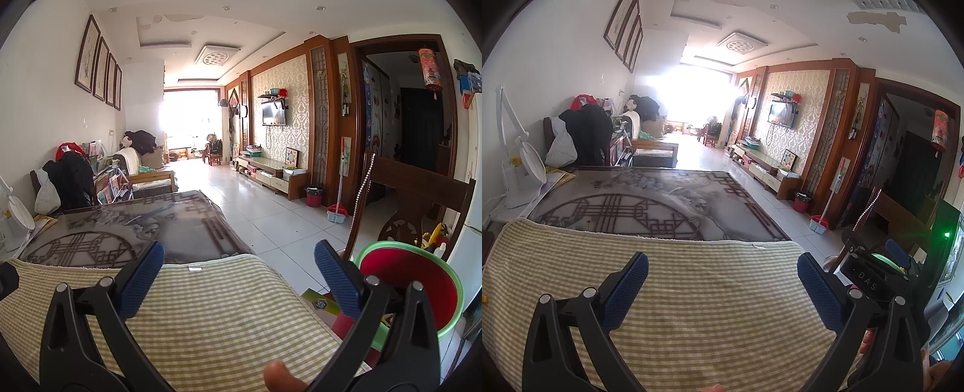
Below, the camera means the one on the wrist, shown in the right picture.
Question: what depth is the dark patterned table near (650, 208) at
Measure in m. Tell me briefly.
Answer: Approximately 0.46 m.

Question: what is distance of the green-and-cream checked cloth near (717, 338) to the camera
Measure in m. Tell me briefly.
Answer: 0.21 m or so.

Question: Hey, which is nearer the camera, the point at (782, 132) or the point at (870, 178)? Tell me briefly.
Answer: Going with the point at (870, 178).

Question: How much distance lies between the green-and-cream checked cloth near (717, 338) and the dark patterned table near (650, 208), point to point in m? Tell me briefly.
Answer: ~0.35 m

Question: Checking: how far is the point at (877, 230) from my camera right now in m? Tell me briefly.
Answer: Approximately 2.42 m.

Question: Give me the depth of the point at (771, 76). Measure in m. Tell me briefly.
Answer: About 3.26 m.

